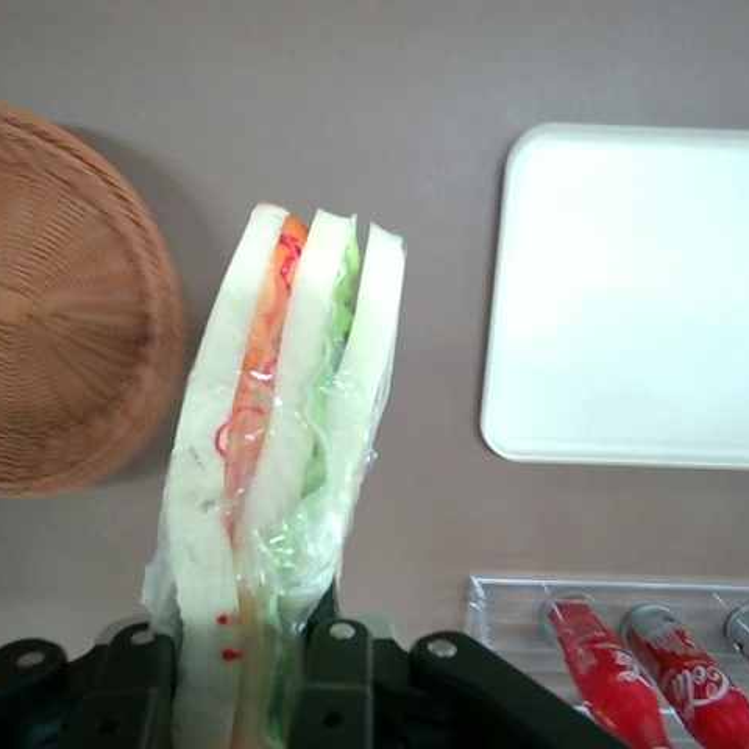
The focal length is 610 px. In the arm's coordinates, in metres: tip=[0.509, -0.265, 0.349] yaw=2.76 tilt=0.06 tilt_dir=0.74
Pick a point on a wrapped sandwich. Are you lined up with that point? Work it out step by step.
Wrapped sandwich: pixel (276, 470)
Where the gripper would land: (291, 576)
Gap right in the picture ≈ 0.001 m
Gap up in the picture ≈ 0.041 m
Picture right, in the arm's axes = (cos(yaw), sin(yaw)) = (cos(2.76), sin(2.76)) = (-0.928, 0.372)
Picture up, in the arm's axes = (-sin(yaw), cos(yaw)) = (-0.372, -0.928)
Move = gap right * picture right + gap up * picture up = 0.001 * (-0.928, 0.372) + 0.041 * (-0.372, -0.928) = (-0.016, -0.038) m
Goal = tip + move = (0.509, -0.265) + (-0.016, -0.038) = (0.493, -0.303) m
Distance to move = sqrt((-0.016)^2 + (-0.038)^2) = 0.041 m
Lined up (within 0.02 m)? 0.041 >= 0.02, so no
